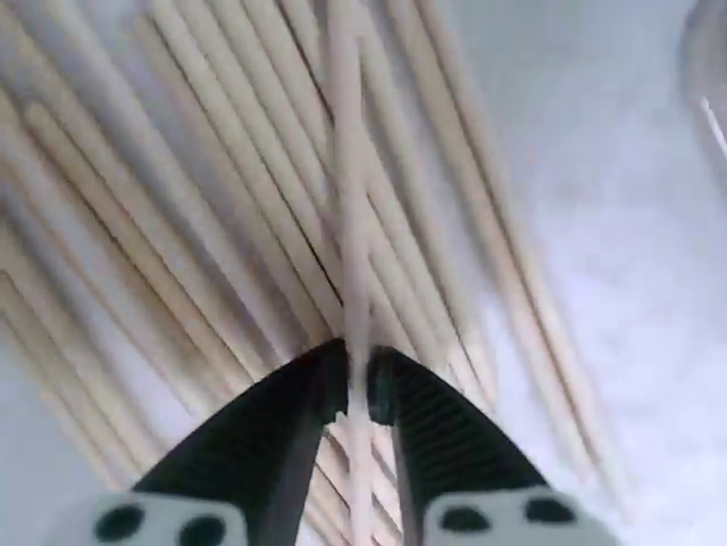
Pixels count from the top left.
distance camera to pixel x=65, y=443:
13.4 centimetres
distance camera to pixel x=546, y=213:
12.5 centimetres
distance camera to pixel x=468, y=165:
12.0 centimetres
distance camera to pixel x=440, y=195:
12.2 centimetres
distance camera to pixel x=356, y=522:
14.5 centimetres
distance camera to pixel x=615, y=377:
14.4 centimetres
